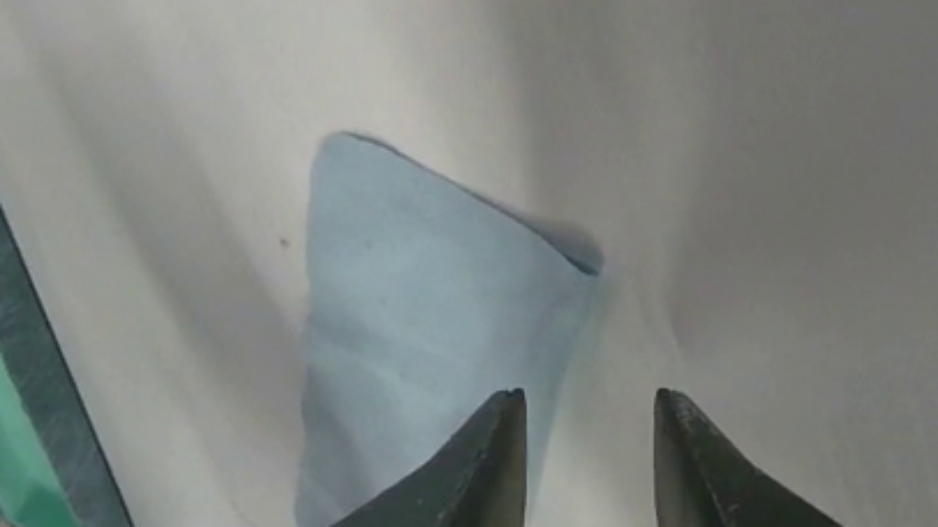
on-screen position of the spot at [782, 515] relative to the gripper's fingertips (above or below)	below
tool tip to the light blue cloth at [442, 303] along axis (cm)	3.2
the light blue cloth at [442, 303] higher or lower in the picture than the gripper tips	higher
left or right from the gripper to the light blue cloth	left
